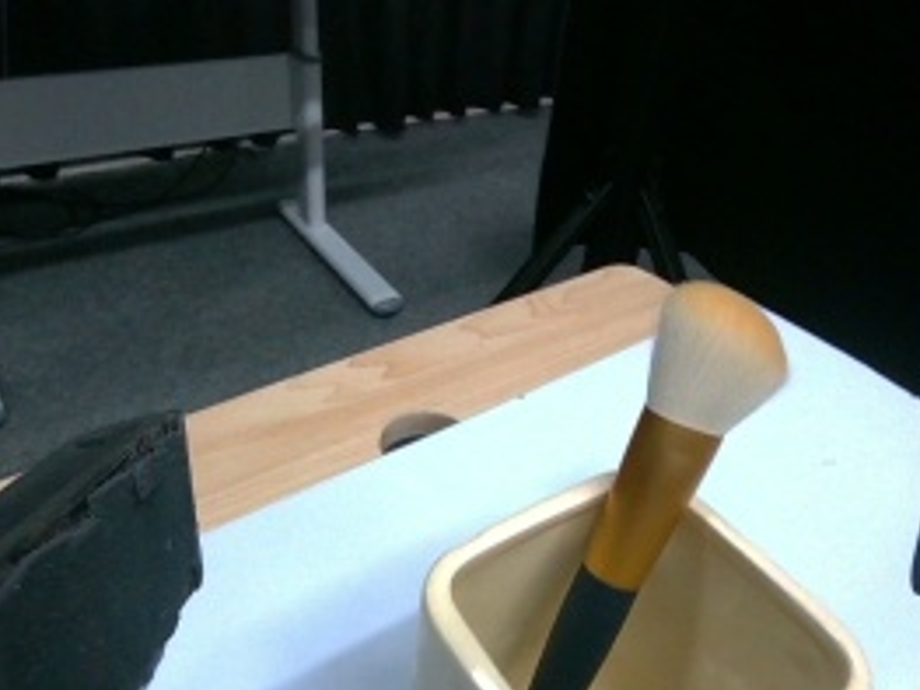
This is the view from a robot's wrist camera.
Query: Facing the same way as the lens, would the gold ferrule be off to your left or right?
Result: right
Query: With the least rotation, the arm should get the gold ferrule off the edge of the image. Should the camera yaw right or left?
Result: left
